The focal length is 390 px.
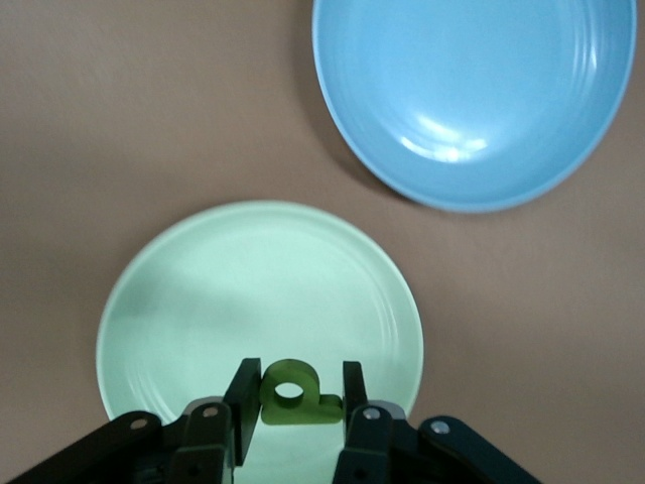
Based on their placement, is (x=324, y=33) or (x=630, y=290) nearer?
(x=324, y=33)

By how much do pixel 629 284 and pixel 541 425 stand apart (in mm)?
126

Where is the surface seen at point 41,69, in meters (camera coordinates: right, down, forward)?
(-0.162, -0.101, 0.221)

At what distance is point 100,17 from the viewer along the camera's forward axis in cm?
22.1

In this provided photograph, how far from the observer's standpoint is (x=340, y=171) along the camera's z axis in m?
0.251

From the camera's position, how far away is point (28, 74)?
22.1cm

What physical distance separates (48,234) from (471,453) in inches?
10.00

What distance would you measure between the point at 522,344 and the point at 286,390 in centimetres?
20.1

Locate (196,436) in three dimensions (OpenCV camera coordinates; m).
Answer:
(-0.035, 0.052, 0.106)

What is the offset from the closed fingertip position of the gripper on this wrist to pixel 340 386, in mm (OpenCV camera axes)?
(20, 33, 101)

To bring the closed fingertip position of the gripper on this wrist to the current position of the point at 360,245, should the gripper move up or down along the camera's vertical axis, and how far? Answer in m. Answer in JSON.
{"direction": "up", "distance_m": 0.063}

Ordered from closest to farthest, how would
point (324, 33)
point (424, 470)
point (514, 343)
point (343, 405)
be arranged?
point (424, 470) < point (343, 405) < point (324, 33) < point (514, 343)

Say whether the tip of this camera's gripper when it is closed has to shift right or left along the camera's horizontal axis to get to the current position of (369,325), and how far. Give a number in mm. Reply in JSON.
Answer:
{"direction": "right", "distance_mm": 39}

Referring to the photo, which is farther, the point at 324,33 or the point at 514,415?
the point at 514,415

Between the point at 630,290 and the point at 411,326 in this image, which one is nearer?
the point at 411,326

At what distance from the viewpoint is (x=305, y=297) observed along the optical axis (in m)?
0.254

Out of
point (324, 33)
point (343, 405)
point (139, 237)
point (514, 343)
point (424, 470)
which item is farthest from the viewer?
point (514, 343)

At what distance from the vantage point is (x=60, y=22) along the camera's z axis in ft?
0.718

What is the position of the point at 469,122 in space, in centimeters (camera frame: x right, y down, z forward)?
(9.2, -7.9, 24.9)

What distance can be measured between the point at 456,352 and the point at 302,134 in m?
0.186

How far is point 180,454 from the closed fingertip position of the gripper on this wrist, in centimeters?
7.7

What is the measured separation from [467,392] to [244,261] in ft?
0.621

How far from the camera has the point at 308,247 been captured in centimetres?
24.5

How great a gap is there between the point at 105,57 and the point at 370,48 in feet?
0.510

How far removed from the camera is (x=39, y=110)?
0.224m

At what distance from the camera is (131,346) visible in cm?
23.5

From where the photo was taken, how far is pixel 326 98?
220mm
